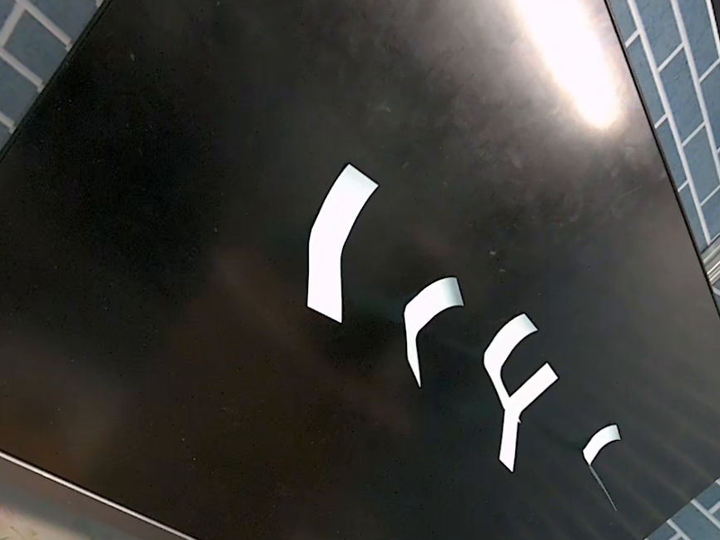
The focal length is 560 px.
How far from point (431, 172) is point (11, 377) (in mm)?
223

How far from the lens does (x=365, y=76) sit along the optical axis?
26.2cm

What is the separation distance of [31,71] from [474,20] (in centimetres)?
38.0

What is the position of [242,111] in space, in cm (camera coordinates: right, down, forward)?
(-5.1, -6.0, 24.7)

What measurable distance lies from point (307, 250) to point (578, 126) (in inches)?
6.03

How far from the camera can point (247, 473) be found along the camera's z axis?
1.058ft

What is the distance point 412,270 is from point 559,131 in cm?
9.8

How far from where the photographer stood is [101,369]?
26.3cm

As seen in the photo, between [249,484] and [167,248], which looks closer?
[167,248]

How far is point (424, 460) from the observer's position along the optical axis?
37.4 cm

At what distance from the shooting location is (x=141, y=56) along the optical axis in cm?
22.5

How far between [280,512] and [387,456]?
7.9 centimetres

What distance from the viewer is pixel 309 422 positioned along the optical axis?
0.324 m

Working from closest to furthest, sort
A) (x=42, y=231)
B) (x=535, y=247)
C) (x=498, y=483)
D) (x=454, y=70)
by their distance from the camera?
(x=42, y=231) → (x=454, y=70) → (x=535, y=247) → (x=498, y=483)

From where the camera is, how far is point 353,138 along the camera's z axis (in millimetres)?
270

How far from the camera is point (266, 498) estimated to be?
335 mm

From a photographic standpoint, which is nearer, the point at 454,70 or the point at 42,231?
the point at 42,231

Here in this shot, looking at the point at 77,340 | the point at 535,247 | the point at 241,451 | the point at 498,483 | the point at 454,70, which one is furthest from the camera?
the point at 498,483

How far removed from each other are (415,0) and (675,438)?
405 mm

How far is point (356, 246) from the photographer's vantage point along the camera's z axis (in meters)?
0.292

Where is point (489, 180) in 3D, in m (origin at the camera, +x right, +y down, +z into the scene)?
(0.065, -0.040, 0.307)

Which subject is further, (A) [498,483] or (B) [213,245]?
(A) [498,483]

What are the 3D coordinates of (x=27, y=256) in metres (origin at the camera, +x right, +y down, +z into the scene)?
(-0.142, -0.005, 0.232)
